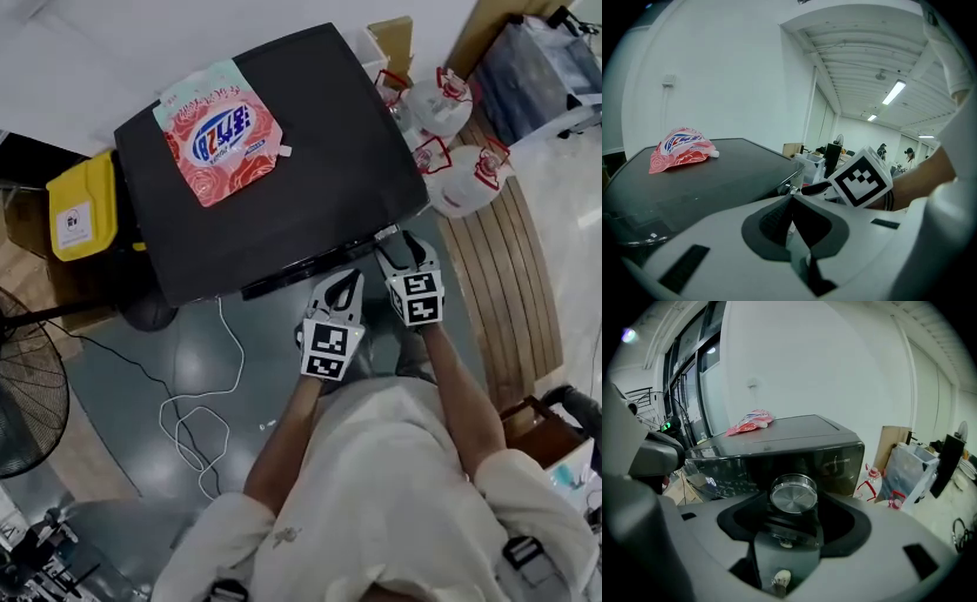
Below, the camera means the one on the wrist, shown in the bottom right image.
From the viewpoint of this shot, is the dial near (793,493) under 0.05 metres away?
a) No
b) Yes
a
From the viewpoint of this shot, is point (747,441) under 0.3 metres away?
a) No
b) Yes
b
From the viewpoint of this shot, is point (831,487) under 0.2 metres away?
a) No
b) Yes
b
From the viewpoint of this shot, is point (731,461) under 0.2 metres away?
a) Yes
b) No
a
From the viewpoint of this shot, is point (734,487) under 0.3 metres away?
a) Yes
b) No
a
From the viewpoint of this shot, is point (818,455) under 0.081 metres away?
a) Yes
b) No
b
